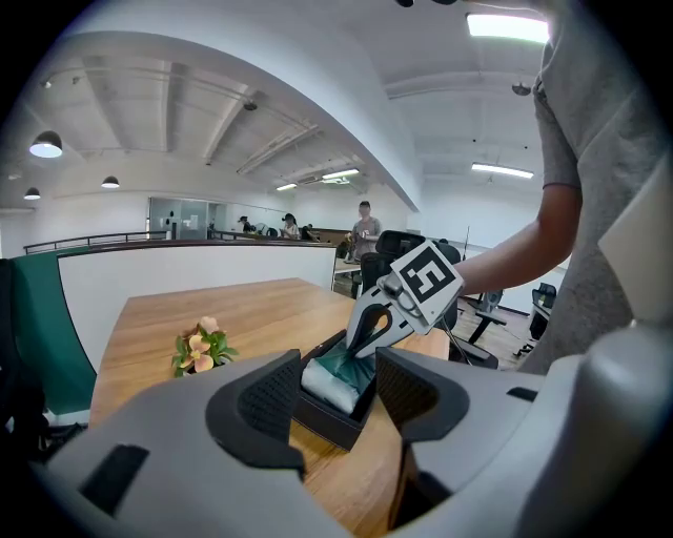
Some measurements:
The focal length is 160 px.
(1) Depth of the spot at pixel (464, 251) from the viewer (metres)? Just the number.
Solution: 3.28
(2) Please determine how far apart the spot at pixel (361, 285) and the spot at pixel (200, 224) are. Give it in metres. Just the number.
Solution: 5.65
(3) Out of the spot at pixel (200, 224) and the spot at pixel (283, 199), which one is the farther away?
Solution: spot at pixel (283, 199)
